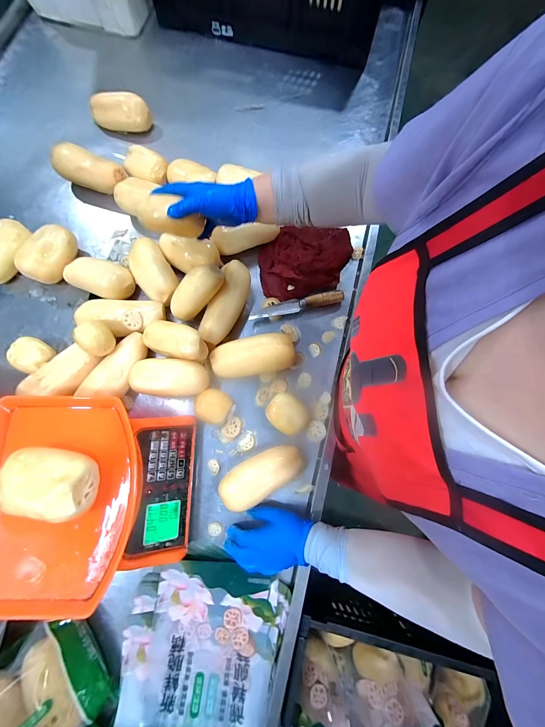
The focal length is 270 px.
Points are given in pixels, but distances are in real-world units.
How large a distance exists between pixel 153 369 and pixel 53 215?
0.496 meters

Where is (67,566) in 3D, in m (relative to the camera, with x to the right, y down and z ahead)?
(-0.296, 0.293, 0.384)

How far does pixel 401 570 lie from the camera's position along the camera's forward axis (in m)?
0.341

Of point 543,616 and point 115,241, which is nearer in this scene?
point 543,616

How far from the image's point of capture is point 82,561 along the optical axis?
388 millimetres

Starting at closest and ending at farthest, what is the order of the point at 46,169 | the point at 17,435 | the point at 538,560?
the point at 538,560
the point at 17,435
the point at 46,169

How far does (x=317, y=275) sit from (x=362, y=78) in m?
0.643

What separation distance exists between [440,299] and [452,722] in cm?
79.0

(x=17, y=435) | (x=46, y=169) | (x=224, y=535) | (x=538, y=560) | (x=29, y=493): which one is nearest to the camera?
(x=538, y=560)

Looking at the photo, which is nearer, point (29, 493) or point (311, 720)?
point (29, 493)

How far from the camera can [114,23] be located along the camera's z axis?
0.734m

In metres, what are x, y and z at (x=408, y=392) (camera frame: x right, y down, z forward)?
(0.115, 0.024, 0.226)

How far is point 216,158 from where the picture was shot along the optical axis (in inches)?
25.49

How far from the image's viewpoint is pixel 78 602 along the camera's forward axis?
1.174 feet

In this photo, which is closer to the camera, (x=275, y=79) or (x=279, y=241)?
(x=279, y=241)

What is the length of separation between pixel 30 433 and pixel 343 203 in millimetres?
591

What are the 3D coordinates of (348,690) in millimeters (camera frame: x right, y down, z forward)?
(126, 544, 444)

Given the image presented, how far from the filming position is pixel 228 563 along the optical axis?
46.5 centimetres

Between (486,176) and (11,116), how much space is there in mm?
1137

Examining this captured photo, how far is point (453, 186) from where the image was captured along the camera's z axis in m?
0.207

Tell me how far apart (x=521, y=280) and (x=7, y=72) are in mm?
1282

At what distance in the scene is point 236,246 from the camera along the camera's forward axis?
0.575 m

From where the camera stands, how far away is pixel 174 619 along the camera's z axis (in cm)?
44.2
